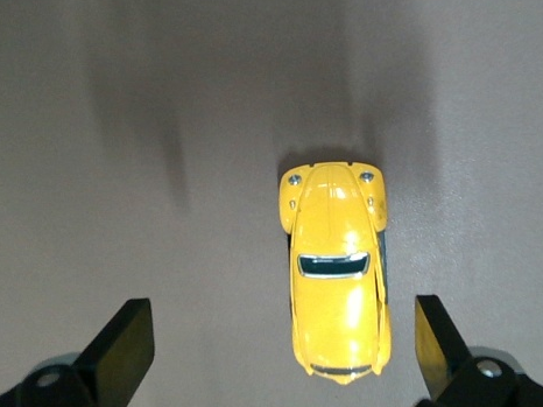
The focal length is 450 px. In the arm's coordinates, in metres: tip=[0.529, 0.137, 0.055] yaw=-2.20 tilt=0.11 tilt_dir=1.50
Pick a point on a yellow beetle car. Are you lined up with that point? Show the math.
Yellow beetle car: at (331, 201)
Where the gripper would land: (292, 278)
Error right in the picture ≈ 0.016 m
Error up in the picture ≈ 0.030 m
Picture right, in the arm's axes = (cos(yaw), sin(yaw)) = (cos(-2.20), sin(-2.20)) = (-0.589, -0.808)
Picture up, in the arm's axes = (-sin(yaw), cos(yaw)) = (0.808, -0.589)
Move = error right × picture right + error up × picture up = 0.016 × (-0.589, -0.808) + 0.030 × (0.808, -0.589) = (0.015, -0.031) m
Target = tip + move = (0.529, 0.137) + (0.015, -0.031) = (0.544, 0.106) m
Distance to move = √(0.015² + (-0.031)²) = 0.034 m
Lined up (within 0.02 m)? 0.034 ≥ 0.02, so no
